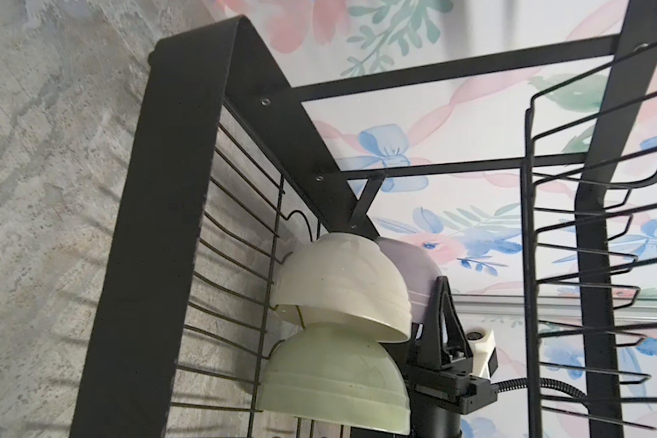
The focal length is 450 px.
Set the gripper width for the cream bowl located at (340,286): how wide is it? Approx. 0.063m
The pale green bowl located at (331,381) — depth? Approx. 0.287m
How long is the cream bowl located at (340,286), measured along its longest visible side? Approx. 0.097m
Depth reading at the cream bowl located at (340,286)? Approx. 0.303m
